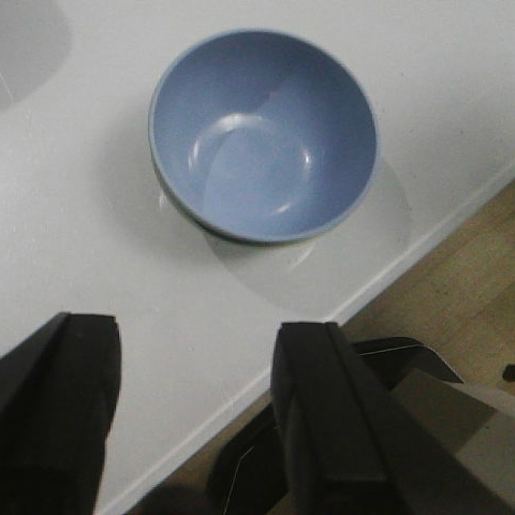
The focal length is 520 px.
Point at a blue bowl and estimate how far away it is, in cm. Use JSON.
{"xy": [264, 140], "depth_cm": 35.7}
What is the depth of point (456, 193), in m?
0.369
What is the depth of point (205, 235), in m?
0.355
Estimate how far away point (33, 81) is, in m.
0.382
